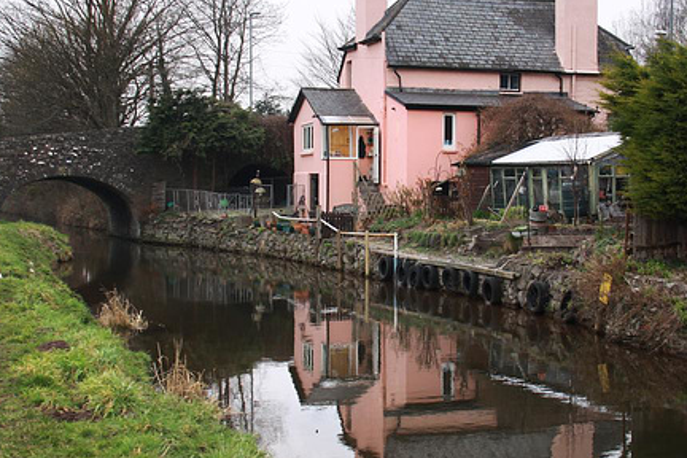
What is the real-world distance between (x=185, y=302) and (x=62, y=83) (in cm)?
2346

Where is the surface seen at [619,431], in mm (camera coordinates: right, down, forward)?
(3554, 2615, 11671)

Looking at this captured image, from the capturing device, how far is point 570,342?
1736 centimetres

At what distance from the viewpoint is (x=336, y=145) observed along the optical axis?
36.3 meters

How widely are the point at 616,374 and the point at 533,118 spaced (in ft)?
55.1

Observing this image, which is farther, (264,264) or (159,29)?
(159,29)

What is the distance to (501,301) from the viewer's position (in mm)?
21812

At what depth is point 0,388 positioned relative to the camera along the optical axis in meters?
9.93

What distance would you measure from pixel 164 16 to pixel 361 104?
12974mm

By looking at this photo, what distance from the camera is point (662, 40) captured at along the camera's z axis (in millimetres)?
17554

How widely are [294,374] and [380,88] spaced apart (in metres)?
21.1

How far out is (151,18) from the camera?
44427 millimetres

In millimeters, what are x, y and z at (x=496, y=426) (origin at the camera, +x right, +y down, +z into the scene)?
(2030, 2621, 12092)

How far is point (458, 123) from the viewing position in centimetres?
3341

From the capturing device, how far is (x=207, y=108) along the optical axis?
142 ft

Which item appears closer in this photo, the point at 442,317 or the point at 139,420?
the point at 139,420

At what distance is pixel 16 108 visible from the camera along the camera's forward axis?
1786 inches

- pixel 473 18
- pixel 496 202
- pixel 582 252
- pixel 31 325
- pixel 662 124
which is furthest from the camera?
pixel 473 18

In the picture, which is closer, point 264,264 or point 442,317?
point 442,317

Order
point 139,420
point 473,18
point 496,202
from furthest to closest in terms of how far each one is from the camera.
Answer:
point 473,18 → point 496,202 → point 139,420

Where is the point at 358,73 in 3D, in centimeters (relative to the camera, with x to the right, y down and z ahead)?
(63, -633, 3793)

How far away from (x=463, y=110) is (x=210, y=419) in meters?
24.4

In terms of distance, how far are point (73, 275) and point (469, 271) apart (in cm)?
1370
